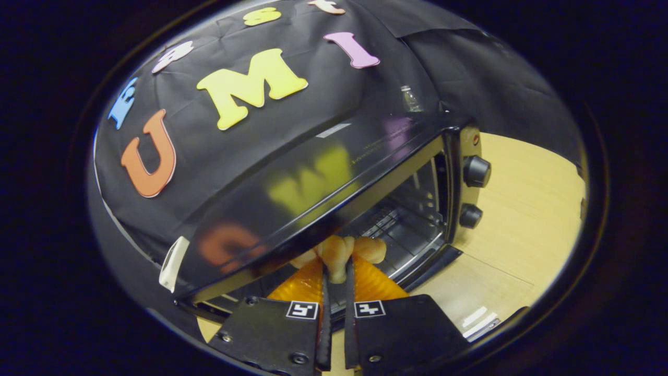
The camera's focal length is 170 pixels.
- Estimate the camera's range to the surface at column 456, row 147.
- About 0.10 meters.
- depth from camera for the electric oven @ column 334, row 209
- About 0.08 meters.
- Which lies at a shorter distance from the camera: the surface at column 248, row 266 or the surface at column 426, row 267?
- The surface at column 248, row 266.
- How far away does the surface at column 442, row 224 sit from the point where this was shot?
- About 0.17 meters.
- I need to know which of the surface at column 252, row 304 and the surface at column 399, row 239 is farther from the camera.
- The surface at column 399, row 239.
